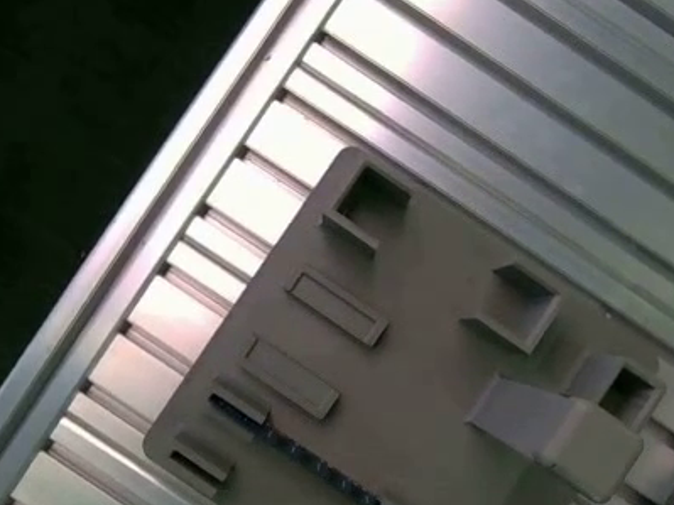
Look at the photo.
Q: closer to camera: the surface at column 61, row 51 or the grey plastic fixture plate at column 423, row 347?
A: grey plastic fixture plate at column 423, row 347
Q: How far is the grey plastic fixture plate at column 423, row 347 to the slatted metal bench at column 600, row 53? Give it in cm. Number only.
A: 19.9
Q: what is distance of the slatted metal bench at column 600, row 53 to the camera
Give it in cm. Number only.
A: 39.8
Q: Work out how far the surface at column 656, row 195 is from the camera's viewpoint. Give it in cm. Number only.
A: 39.0
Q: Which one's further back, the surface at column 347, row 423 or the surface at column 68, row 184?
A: surface at column 68, row 184
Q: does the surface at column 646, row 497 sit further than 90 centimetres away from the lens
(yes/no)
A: no
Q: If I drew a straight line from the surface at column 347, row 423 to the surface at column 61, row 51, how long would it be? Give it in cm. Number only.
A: 109.1
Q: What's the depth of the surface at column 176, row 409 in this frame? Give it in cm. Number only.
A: 36.2
